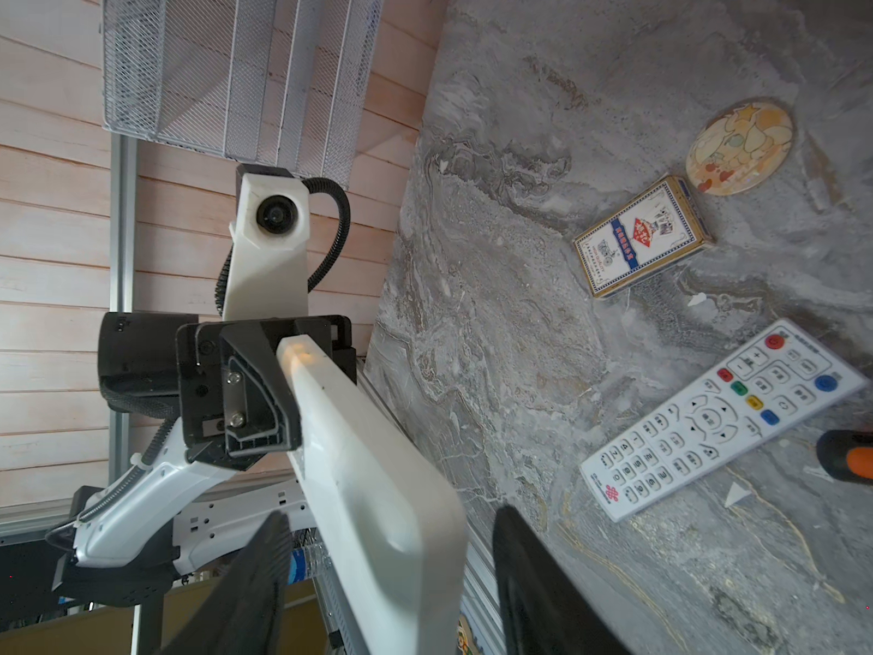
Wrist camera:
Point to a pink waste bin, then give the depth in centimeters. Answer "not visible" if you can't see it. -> not visible
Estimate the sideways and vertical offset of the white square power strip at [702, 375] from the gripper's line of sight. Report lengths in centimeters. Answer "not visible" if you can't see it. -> not visible
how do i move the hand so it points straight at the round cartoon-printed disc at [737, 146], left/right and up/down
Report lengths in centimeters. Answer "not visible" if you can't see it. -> Right by 25.3 centimetres; up by 7.5 centimetres
